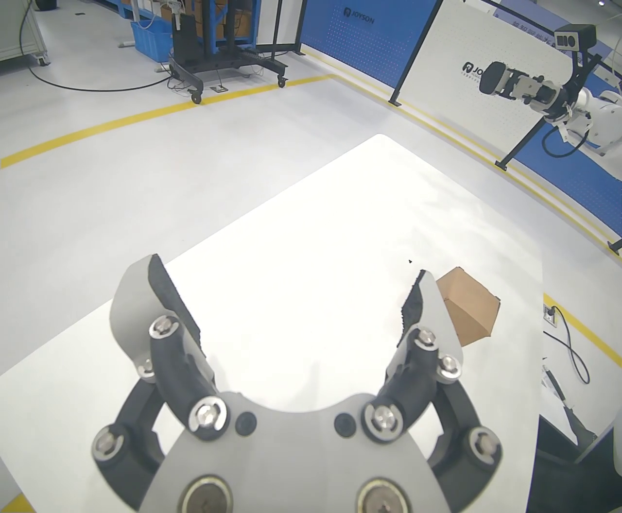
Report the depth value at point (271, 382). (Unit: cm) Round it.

27

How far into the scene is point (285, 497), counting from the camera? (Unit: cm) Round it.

5

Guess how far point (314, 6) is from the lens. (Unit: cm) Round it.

256

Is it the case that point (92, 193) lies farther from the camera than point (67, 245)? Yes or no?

yes

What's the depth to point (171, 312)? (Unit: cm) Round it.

8

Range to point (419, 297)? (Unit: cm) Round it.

10

